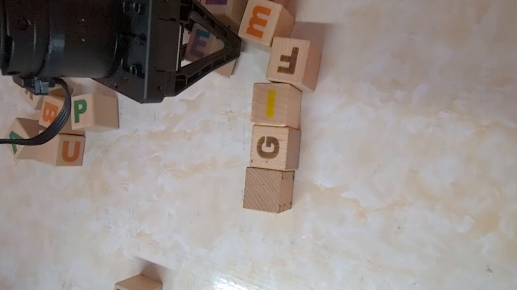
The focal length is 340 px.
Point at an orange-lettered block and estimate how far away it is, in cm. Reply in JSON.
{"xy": [269, 21], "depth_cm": 25.3}
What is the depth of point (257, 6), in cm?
25.6
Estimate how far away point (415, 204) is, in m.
0.24
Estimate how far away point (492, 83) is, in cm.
22.8
